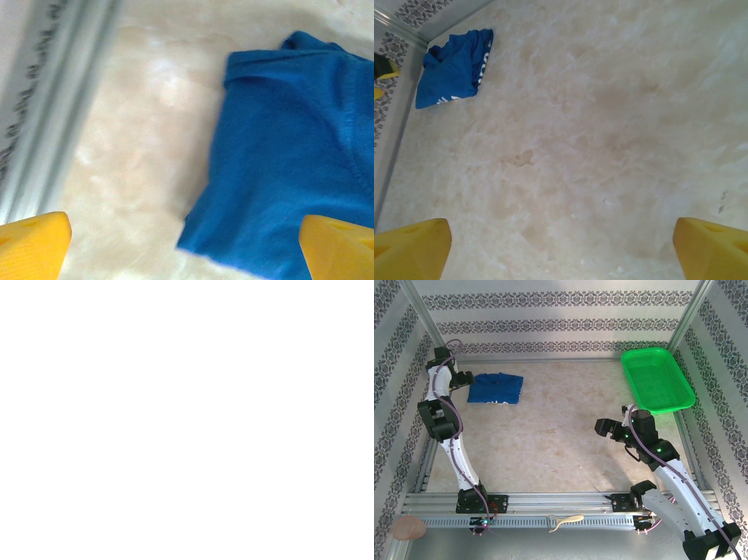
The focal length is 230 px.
the metal frame rail at (47, 87) distance to camera ... 18.3 centimeters
lateral correction for the metal frame rail at (47, 87) ... 11.1 centimeters left
wrist image vertical delta from the tool axis to the metal frame rail at (47, 87) ... 3.1 centimeters up
